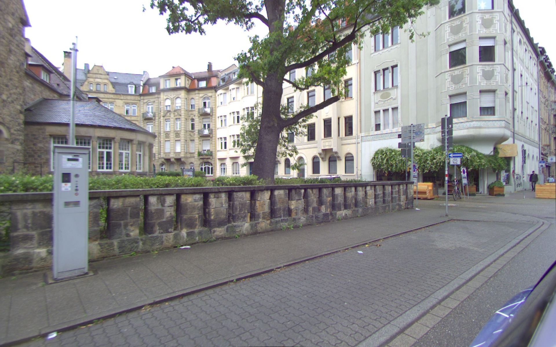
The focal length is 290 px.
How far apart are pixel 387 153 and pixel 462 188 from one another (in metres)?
5.97

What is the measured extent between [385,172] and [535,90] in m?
20.2

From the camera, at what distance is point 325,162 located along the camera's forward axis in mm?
31007

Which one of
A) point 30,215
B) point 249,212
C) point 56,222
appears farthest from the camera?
point 249,212

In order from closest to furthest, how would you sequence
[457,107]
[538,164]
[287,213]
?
[287,213], [457,107], [538,164]

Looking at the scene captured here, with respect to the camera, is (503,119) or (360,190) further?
(503,119)

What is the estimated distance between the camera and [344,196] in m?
8.89

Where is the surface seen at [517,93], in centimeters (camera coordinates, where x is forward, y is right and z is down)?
(2607, 2207, -666)

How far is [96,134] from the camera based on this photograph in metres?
21.7

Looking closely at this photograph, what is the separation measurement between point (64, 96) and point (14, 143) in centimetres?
1346

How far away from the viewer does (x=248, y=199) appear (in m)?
6.53

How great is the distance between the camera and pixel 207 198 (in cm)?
602

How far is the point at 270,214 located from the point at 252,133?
7588 millimetres

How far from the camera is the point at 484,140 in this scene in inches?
802

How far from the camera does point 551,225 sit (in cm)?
851

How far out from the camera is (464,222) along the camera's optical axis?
873 centimetres

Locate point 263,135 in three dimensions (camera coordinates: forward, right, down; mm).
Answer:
(12825, -503, -1504)

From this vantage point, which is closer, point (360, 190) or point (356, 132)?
point (360, 190)

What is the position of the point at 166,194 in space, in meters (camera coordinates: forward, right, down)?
(5.33, -1.99, 0.44)

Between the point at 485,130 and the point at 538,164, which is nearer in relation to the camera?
the point at 485,130

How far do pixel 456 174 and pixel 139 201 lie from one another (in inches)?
903

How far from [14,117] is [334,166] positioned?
25.7 meters

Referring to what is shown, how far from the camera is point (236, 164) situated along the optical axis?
4469 centimetres
